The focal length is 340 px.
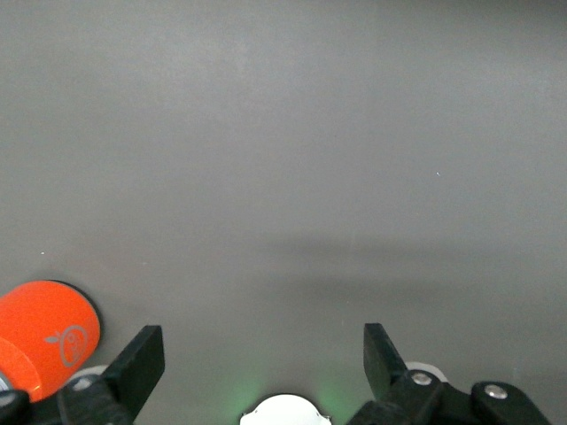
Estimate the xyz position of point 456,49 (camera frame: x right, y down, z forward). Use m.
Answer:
(0.275, -0.270, 0.550)

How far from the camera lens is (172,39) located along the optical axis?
542 millimetres

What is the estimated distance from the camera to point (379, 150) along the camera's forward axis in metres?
0.586

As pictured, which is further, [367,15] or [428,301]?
[428,301]

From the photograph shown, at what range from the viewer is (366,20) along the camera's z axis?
1.768 ft

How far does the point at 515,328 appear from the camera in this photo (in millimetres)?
667

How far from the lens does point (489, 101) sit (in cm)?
56.9

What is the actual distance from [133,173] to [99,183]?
63mm

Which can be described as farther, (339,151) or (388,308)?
(388,308)

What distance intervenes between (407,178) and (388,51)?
0.690ft

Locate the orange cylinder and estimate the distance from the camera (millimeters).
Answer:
(45, 331), 524 millimeters

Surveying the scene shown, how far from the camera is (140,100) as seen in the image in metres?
0.562

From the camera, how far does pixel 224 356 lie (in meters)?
0.672

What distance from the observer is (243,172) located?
0.591 metres

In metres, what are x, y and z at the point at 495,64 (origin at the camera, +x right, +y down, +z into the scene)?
(0.342, -0.249, 0.556)

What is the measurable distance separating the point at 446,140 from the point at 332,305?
359 millimetres

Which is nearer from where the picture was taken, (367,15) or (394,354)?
(394,354)

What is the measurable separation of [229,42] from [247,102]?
0.095 metres
